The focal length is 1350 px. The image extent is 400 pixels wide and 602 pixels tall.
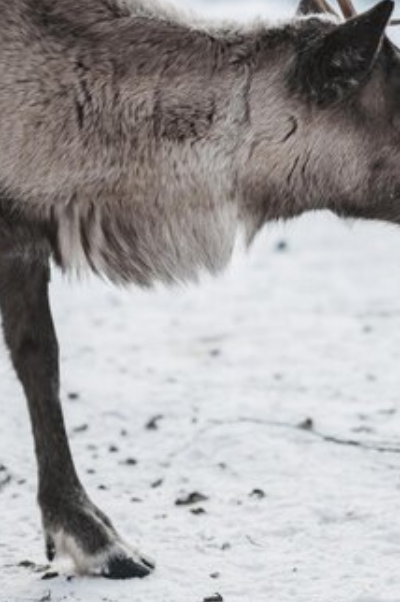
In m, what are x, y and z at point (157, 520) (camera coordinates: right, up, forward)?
(-0.12, -0.64, 4.01)

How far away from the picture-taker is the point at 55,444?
3.82m

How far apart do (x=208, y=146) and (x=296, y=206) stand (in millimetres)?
331

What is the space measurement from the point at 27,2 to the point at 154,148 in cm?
51

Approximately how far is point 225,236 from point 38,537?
3.31ft

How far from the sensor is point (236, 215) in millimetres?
3697

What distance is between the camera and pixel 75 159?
348 centimetres

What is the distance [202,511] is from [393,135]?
4.09 ft

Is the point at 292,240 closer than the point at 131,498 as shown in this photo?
No

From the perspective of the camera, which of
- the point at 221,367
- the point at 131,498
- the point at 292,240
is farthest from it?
the point at 292,240

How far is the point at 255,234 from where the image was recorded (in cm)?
376

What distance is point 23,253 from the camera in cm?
367

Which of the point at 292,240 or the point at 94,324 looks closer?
the point at 94,324

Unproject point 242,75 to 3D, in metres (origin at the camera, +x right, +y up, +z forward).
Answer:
(0.11, 0.60, 3.58)

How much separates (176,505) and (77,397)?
1.27 metres

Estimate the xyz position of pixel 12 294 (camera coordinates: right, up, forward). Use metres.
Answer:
(-0.53, 0.02, 3.84)

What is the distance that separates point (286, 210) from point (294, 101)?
32 cm

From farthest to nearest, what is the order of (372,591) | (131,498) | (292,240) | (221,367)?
(292,240) > (221,367) > (131,498) > (372,591)

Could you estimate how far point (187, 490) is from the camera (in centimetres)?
425

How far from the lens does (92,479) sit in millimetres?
4381

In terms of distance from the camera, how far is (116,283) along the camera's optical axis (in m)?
3.74

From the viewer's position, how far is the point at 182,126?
354cm

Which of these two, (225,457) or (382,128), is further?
(225,457)
